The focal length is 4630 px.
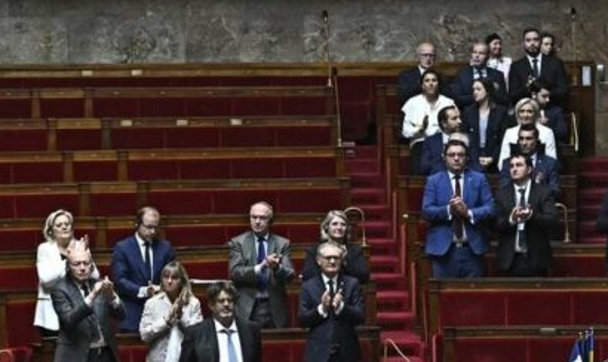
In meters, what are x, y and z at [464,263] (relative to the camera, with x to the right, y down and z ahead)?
(0.65, 0.33, 18.59)

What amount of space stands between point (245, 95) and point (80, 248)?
761 cm

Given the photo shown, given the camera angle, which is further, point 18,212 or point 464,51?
point 464,51

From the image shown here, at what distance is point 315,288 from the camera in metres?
16.9

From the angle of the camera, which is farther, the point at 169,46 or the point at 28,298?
the point at 169,46

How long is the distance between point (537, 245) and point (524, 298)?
0.62 m

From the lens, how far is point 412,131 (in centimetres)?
2125

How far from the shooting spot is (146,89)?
2396 cm

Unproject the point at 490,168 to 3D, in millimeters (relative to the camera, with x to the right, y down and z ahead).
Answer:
(824, -56, 20484)

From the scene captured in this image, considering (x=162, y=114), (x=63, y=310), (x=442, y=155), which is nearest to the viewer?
(x=63, y=310)

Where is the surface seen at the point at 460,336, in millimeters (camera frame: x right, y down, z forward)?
(576, 571, 17040)

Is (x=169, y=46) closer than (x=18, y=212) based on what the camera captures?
No

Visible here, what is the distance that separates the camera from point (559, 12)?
2724 centimetres

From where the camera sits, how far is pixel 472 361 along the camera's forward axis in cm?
1707

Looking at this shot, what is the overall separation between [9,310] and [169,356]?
138 cm

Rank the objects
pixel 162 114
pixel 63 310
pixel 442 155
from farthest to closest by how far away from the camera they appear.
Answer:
1. pixel 162 114
2. pixel 442 155
3. pixel 63 310

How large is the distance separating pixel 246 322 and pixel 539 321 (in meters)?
2.27

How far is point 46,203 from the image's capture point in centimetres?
2019

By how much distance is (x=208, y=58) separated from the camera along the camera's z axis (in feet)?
89.2

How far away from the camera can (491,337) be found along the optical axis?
17.0m

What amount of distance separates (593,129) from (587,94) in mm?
182

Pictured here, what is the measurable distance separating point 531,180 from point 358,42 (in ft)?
28.8

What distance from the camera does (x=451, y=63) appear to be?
25.8 metres
